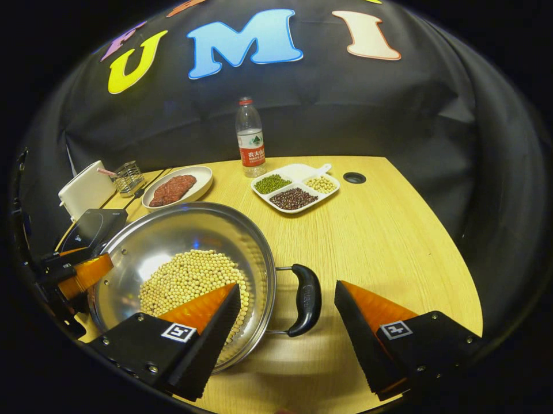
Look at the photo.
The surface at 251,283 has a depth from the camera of 20 cm.
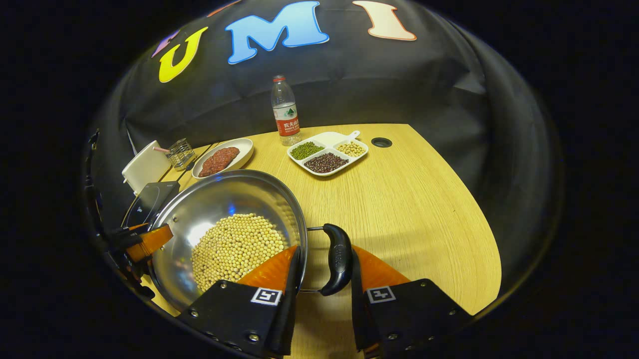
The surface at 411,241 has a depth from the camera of 18 cm.
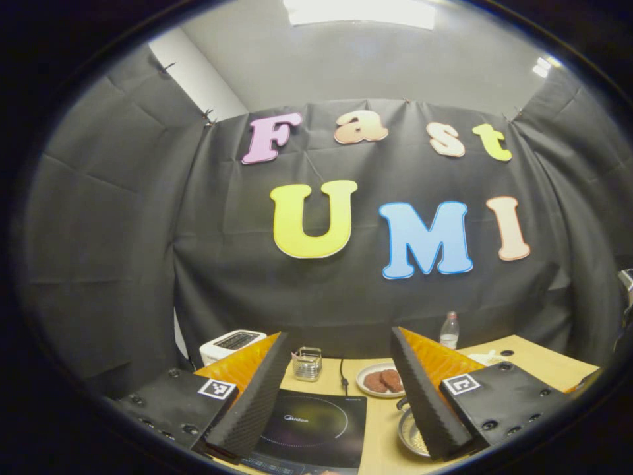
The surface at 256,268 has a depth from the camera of 80 cm.
